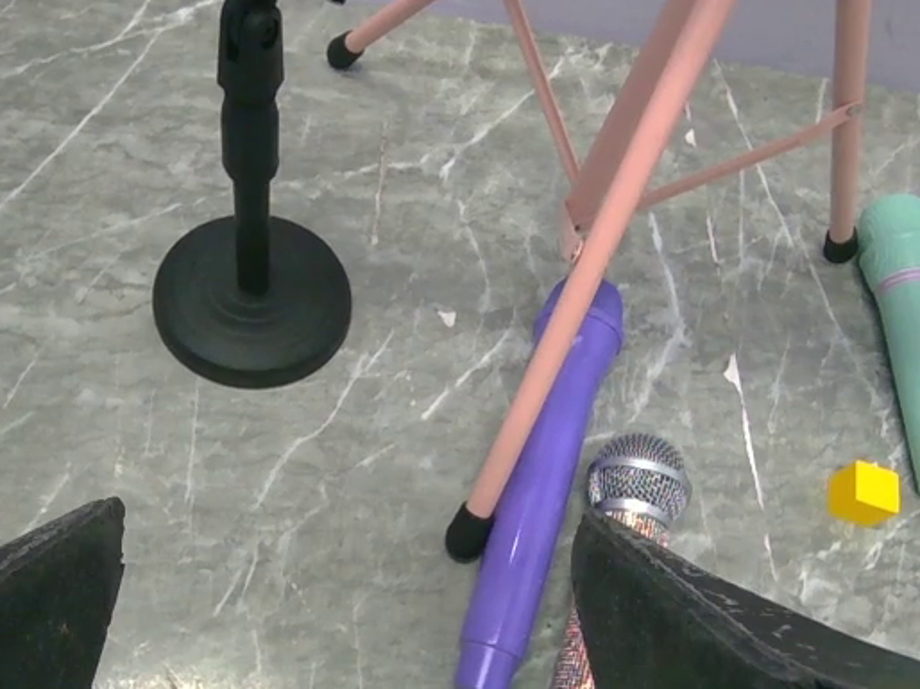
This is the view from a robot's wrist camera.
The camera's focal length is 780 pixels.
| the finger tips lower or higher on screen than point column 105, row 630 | higher |
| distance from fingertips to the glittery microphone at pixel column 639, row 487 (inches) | 10.3 |
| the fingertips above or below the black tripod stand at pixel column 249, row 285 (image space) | below |
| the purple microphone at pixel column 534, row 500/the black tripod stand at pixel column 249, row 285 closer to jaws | purple microphone |
